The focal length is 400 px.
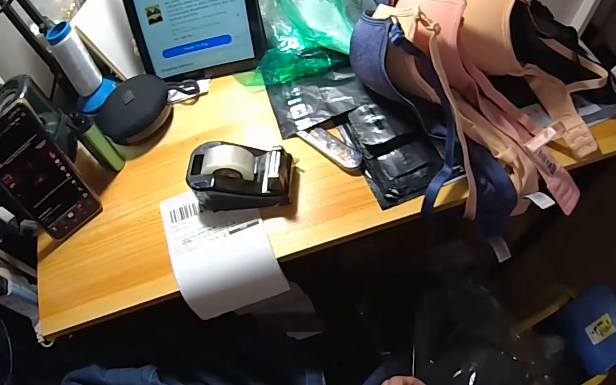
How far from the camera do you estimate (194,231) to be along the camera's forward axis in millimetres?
381

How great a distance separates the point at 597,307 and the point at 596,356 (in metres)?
0.091

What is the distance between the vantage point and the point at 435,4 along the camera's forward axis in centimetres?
32.4

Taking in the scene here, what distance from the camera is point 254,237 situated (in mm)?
371

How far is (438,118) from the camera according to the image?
0.380 m

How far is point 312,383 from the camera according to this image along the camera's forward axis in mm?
418

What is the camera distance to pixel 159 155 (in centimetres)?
43.7

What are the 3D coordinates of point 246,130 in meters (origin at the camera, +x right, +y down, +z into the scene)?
(-0.074, -0.074, 0.462)

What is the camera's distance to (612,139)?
39.0 centimetres

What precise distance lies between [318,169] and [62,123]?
29.4 centimetres

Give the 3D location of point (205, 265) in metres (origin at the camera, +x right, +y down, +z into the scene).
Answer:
(-0.098, 0.066, 0.361)

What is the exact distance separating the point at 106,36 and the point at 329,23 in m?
0.282

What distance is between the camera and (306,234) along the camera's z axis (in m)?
0.371

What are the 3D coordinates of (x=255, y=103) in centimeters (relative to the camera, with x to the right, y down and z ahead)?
(-6.9, -11.5, 50.1)

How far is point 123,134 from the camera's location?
43.4 centimetres
